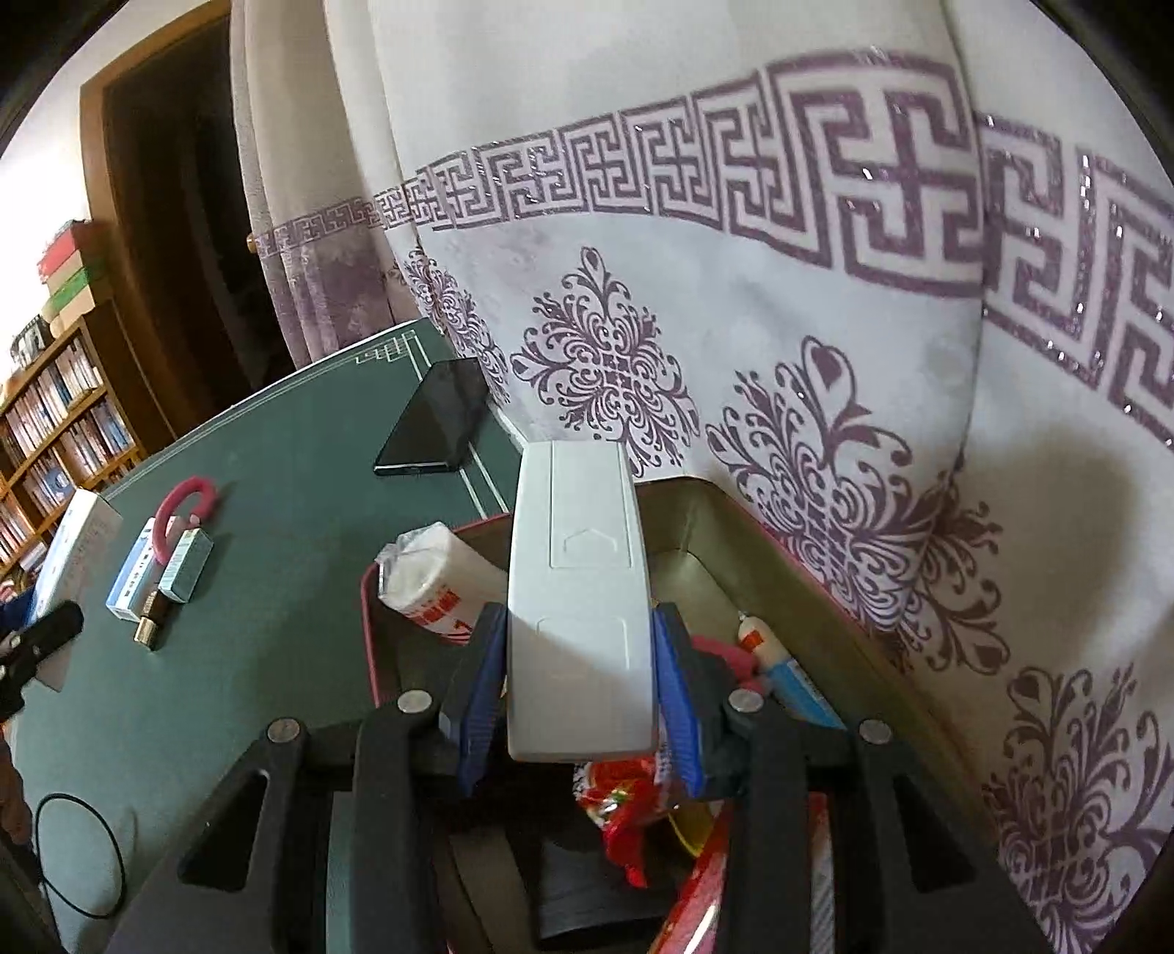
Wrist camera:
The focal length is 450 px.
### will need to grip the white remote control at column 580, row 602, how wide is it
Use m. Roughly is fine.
About 0.04 meters.

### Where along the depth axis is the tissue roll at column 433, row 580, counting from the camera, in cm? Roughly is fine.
About 15 centimeters.

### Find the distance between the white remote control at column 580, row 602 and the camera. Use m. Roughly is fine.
About 0.12 meters.

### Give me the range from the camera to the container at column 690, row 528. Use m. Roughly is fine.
About 0.24 meters.

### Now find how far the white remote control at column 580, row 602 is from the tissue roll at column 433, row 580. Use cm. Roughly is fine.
About 6 centimeters.

